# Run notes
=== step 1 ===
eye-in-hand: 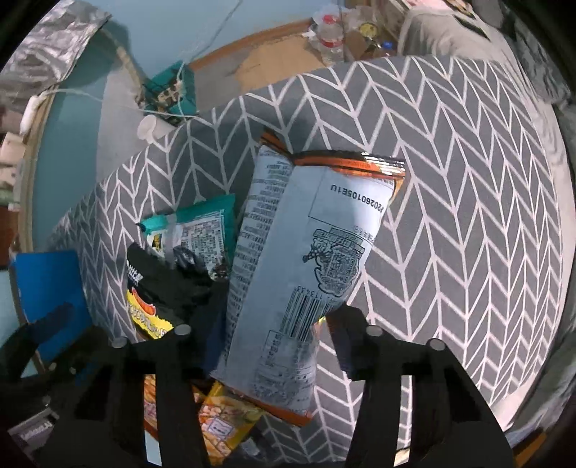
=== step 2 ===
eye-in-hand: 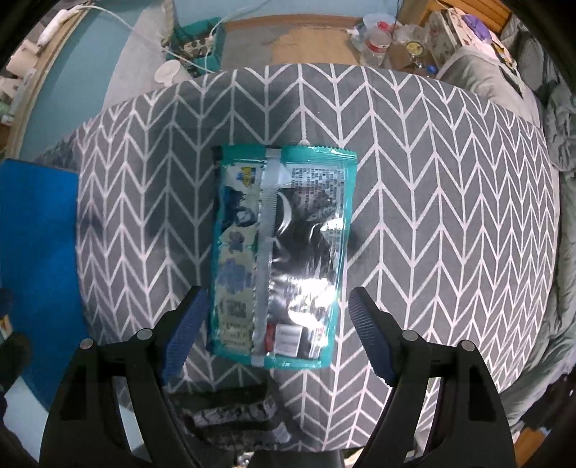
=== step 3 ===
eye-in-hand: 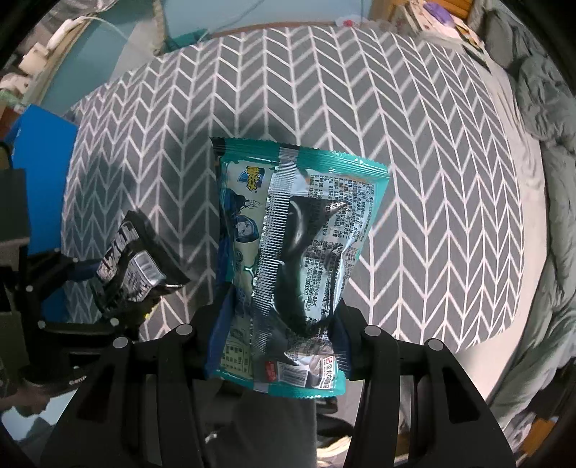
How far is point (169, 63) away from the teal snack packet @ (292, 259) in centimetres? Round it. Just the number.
29

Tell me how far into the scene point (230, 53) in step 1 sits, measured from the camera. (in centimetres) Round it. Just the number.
91

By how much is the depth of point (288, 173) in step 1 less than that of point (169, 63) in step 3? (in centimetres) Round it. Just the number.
11

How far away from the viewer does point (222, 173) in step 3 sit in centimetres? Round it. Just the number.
11

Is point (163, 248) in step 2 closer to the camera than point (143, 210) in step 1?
yes

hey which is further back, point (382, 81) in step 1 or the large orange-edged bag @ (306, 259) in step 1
point (382, 81) in step 1

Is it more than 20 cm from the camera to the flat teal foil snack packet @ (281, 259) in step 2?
no

